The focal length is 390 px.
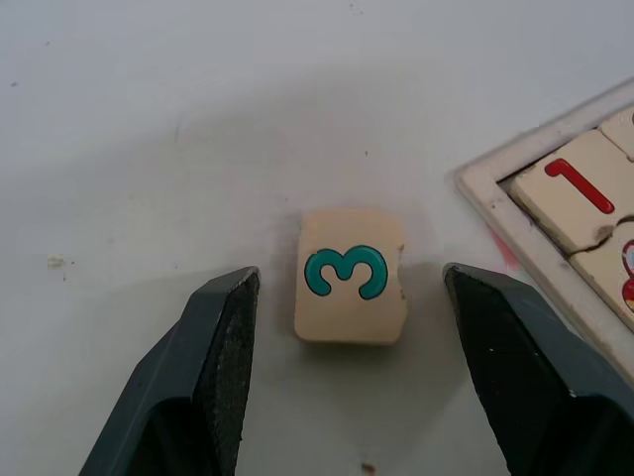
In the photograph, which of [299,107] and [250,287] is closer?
[250,287]

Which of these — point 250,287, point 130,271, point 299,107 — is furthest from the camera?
point 299,107

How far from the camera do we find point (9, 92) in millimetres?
133

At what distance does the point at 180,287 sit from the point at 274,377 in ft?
0.11

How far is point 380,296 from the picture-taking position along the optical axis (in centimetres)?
9.8

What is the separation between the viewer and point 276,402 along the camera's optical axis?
92 millimetres

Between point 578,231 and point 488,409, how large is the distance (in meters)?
0.06

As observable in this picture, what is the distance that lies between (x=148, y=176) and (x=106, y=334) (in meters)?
0.05

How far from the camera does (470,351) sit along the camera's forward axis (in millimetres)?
86

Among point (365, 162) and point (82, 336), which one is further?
point (365, 162)

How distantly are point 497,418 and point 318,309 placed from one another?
0.148 feet

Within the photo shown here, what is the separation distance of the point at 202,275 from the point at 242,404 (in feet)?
0.14

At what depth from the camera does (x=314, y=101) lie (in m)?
0.13

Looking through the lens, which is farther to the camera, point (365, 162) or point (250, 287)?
point (365, 162)

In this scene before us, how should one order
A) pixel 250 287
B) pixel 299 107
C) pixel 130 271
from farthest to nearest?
pixel 299 107, pixel 130 271, pixel 250 287

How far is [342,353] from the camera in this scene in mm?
97

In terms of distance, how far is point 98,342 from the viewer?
0.10m

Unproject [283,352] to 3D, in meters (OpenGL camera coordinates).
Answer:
(-0.008, -0.029, -0.097)

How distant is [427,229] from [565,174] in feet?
0.14

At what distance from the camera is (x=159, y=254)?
10.8cm

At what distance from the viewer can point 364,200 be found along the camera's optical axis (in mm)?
115

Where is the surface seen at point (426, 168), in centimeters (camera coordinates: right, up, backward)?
(3.3, 2.1, -11.9)

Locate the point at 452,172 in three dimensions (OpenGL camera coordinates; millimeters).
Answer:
(41, 20, -119)
